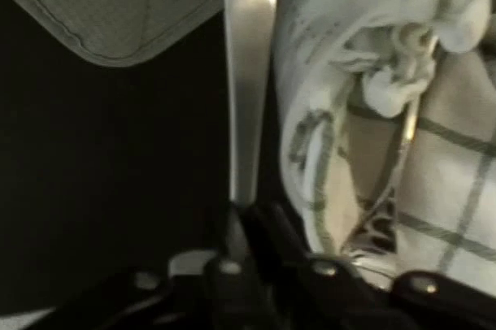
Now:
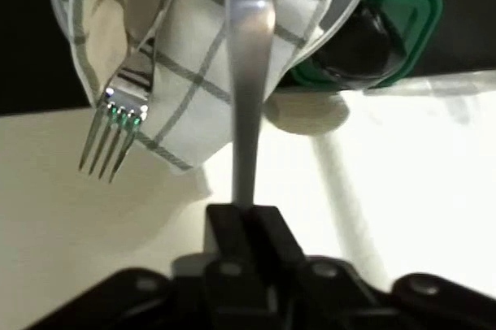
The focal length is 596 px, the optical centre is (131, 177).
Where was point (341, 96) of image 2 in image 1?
out of view
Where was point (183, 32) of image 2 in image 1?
[429, 184]
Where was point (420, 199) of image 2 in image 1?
out of view
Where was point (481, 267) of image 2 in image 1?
out of view
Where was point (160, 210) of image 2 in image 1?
out of view
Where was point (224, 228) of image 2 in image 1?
on the gripper
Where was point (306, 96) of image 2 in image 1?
out of view
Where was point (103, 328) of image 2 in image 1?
on the gripper
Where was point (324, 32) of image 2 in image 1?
out of view
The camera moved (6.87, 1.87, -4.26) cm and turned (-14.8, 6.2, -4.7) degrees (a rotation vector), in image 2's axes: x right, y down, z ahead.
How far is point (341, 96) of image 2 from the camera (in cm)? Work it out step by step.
Match in image 1: out of view, so can't triangulate
Depth by eye ≈ 45.5 cm
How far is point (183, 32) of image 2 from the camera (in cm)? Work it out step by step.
Match in image 1: (429, 184)
Lens distortion: small
With the camera's turn undone = (429, 184) rotated by (14.8, -6.2, 4.7) degrees = (363, 52)
Parallax in x = 363 - 183 = 180 px
Pixels from centre = 363 - 131 = 232 px
Depth = (focal length × move right - pixels from centre × move ahead) / parallax = (596 × 6.87 - 232 × (-4.26)) / 180 = (4094.52 - (-988.32)) / 180 = 5082.84 / 180 = 28.2 cm
